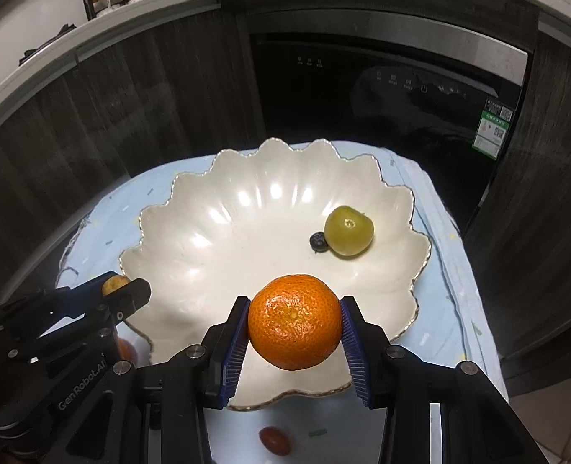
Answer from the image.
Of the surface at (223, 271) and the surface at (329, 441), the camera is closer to the surface at (329, 441).
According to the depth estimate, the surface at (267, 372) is 18.4 centimeters from the camera.
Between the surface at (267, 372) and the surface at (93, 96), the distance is 59.6 centimeters.
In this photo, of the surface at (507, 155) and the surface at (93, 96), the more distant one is the surface at (93, 96).
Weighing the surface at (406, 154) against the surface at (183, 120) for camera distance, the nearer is the surface at (406, 154).
